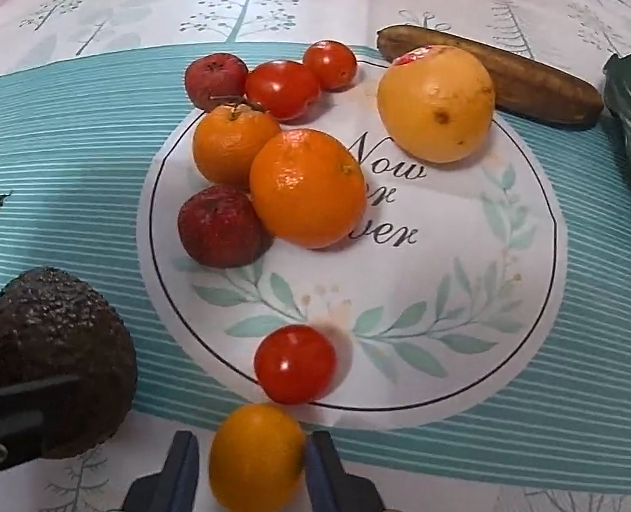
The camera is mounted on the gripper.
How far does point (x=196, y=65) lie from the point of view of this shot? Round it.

Close to 19 cm.

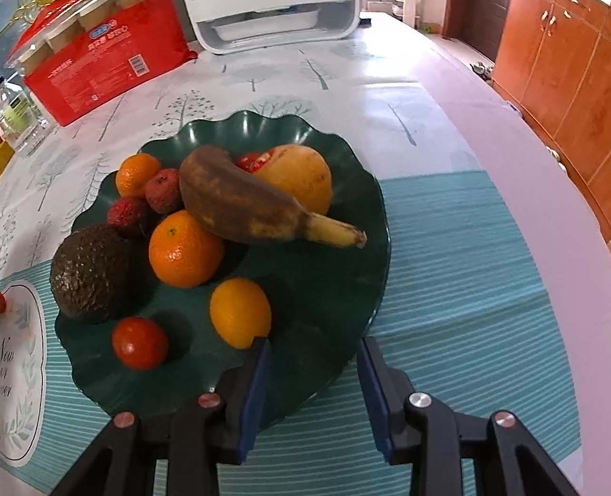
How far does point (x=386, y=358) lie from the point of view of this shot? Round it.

Close to 14 cm.

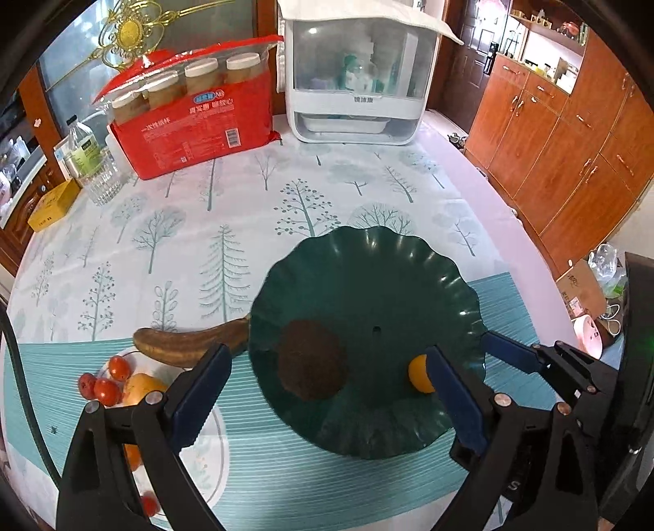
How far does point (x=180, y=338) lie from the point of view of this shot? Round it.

Close to 21 cm.

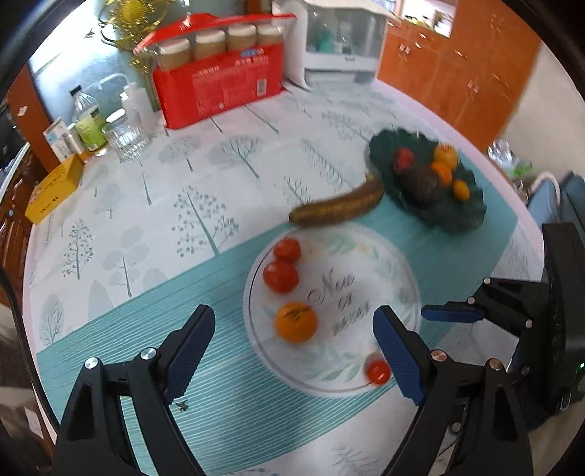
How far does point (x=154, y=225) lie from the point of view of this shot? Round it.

Close to 27 cm.

